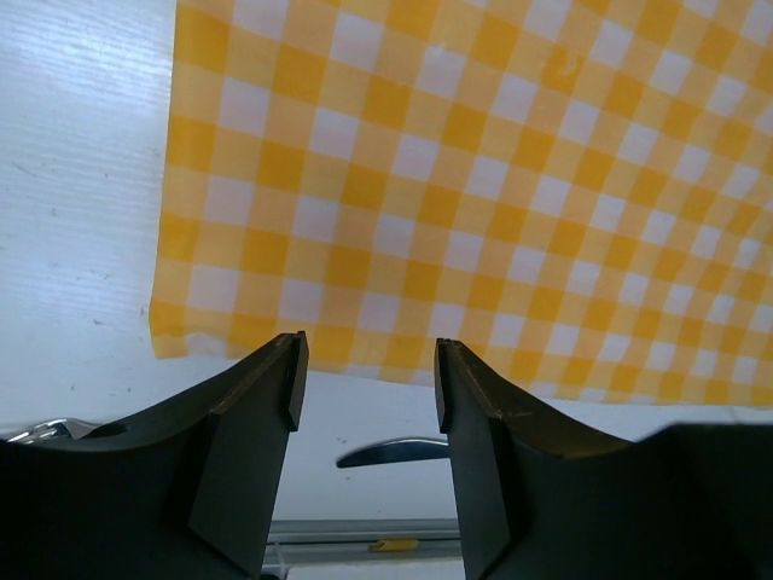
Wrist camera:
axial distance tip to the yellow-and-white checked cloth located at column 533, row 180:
18.2 centimeters
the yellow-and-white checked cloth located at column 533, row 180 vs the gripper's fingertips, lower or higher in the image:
higher
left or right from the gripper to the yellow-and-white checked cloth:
right
